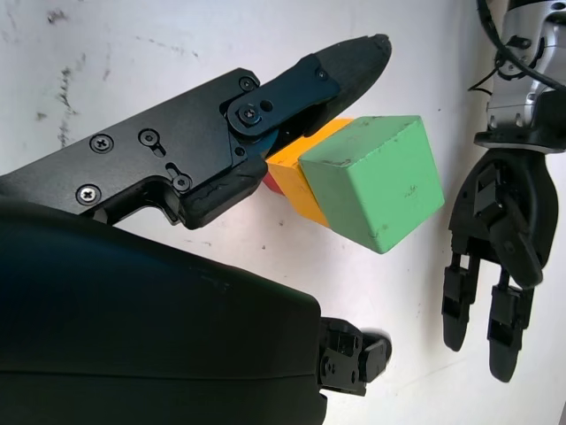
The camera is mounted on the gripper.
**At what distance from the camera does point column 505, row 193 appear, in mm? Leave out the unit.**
266

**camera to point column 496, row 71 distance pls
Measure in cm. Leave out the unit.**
30.6

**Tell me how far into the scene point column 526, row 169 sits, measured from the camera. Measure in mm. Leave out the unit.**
272

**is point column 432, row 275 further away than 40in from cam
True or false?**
false

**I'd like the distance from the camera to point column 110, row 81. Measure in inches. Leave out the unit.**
9.0

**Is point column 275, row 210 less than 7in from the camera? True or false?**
false

